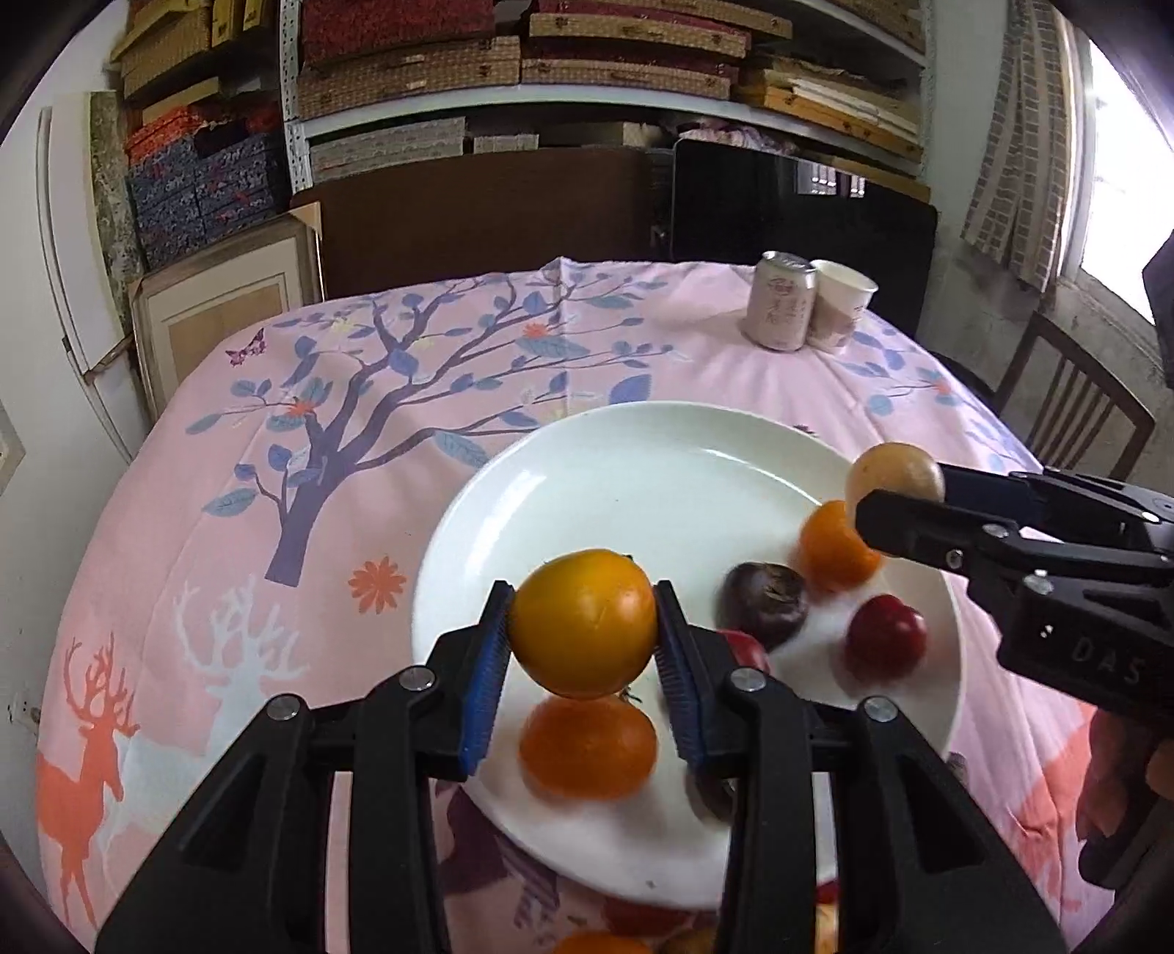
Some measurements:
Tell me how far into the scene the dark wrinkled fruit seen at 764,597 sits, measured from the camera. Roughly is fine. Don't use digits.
Eighteen centimetres
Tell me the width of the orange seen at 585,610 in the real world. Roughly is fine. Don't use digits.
Four centimetres
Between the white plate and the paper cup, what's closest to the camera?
The white plate
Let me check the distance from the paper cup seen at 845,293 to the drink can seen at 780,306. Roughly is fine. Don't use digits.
Seven centimetres
